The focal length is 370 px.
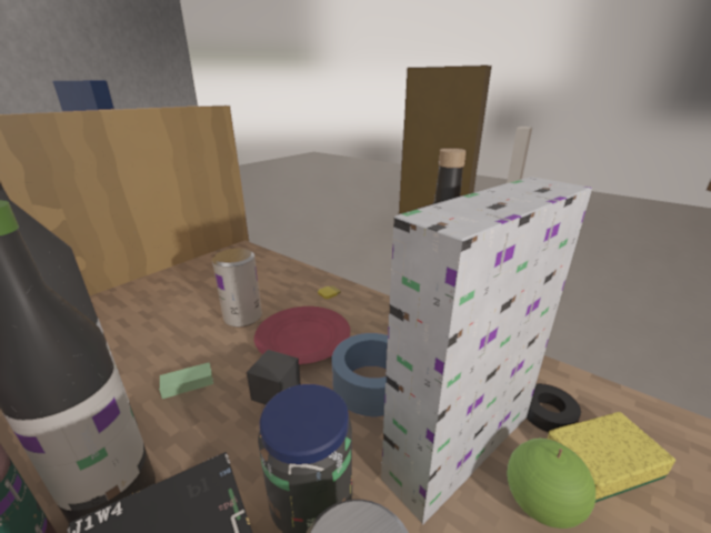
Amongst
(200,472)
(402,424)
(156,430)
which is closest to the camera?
(200,472)

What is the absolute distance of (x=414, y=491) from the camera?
340 millimetres

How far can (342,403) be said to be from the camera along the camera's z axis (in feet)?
1.07

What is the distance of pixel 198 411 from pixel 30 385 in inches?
9.12

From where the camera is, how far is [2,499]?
0.874 ft

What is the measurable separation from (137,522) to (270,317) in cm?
47.1

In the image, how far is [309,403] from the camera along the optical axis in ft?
1.07

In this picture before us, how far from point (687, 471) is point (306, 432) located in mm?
416

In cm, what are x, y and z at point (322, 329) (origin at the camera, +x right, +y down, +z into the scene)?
(-5.5, 10.5, 61.7)

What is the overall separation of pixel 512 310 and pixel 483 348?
0.139ft

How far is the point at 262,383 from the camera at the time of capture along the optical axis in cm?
45.9

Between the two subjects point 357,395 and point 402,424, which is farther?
point 357,395

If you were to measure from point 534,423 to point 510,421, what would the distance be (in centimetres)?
5.1

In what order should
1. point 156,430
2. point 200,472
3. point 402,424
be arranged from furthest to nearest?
point 156,430
point 402,424
point 200,472

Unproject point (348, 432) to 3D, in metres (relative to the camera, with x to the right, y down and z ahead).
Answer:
(-0.006, 0.145, 0.320)

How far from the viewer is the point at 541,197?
0.985 ft

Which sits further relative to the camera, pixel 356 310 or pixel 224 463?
pixel 356 310

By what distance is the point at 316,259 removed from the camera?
246.2 cm

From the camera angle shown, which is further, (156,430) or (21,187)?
(21,187)

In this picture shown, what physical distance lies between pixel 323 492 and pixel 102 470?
0.626 ft

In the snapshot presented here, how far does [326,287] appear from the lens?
2.414 feet

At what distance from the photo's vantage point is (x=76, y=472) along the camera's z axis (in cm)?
30.2

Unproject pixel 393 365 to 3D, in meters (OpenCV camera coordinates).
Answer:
(0.032, 0.083, 0.309)
